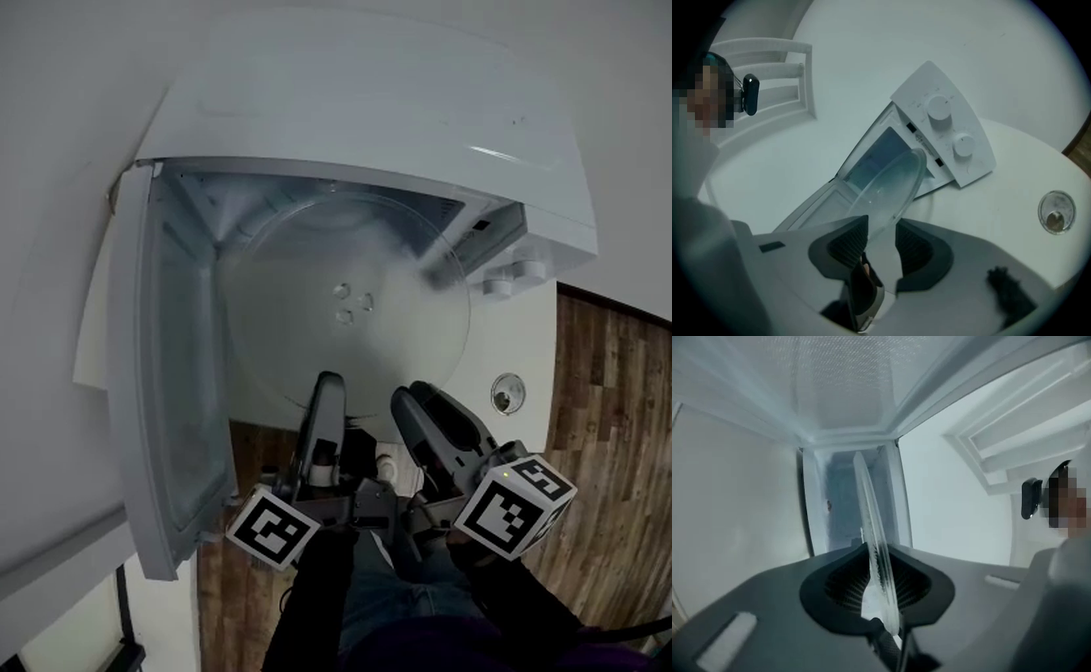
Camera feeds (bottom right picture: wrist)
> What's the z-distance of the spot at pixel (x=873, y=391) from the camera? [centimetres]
about 9.8 cm
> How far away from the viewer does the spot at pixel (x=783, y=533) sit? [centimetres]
about 18.3 cm
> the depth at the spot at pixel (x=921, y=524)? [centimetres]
about 71.3 cm
